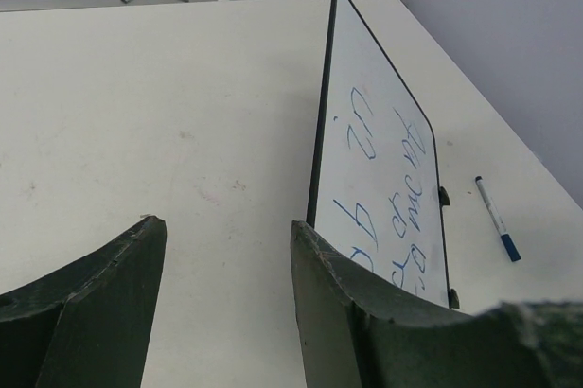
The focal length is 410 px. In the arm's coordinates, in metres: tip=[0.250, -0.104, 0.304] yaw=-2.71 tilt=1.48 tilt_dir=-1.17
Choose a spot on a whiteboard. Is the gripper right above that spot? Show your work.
Whiteboard: at (373, 200)
Spot straight below the gripper: (139, 364)
Offset right in the image ≈ 0.188 m
Offset up in the image ≈ 0.137 m
Image right, in the arm's axes = (cos(yaw), sin(yaw)) = (cos(-2.71), sin(-2.71)) = (-0.908, -0.418)
Image up, in the arm's axes = (-sin(yaw), cos(yaw)) = (0.418, -0.908)
Move = offset right × image right + offset up × image up = 0.188 × (-0.908, -0.418) + 0.137 × (0.418, -0.908) = (-0.113, -0.203) m
Target = tip + move = (0.250, -0.104) + (-0.113, -0.203) = (0.137, -0.307) m
Length of the move = √((-0.113)² + (-0.203)²) = 0.232 m
Lined up (within 0.02 m)? 0.232 ≥ 0.02, so no
